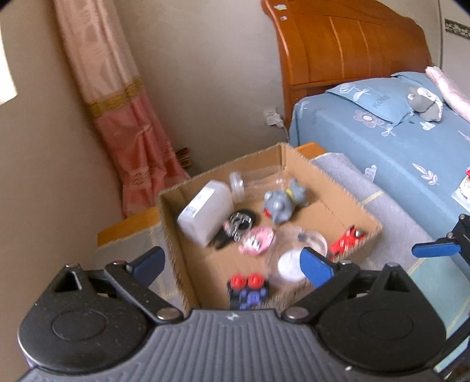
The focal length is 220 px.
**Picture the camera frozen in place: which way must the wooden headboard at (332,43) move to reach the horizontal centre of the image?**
Left.

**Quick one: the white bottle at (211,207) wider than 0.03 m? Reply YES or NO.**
YES.

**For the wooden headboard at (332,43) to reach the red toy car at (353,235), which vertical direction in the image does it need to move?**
Down.

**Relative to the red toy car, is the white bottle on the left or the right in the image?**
Left.

